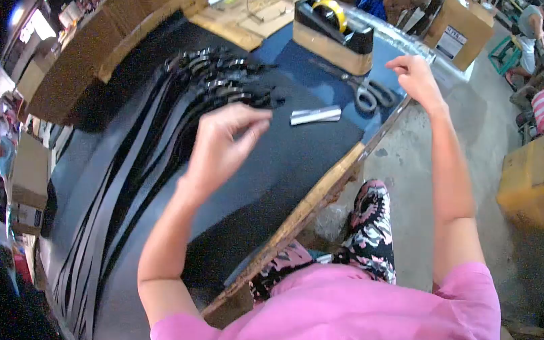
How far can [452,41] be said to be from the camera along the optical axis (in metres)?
0.622

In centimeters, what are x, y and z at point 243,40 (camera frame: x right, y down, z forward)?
(-8.3, -32.0, 44.2)

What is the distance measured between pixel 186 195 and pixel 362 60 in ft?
1.258

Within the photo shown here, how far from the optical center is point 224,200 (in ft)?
1.110

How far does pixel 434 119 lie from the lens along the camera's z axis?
235mm

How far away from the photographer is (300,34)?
0.390 metres

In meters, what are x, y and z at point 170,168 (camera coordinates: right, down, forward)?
(-0.198, 0.001, 0.364)

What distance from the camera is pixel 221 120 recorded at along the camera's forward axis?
22.6cm

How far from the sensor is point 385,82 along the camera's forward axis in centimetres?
34.3

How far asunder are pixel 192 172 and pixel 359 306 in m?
0.281

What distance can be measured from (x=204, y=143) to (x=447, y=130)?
34.1 centimetres

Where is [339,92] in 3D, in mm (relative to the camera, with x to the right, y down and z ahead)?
(127, -149, 362)

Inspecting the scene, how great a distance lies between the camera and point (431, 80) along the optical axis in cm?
22.3

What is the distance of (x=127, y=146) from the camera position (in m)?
0.361

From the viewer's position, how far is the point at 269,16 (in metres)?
0.464
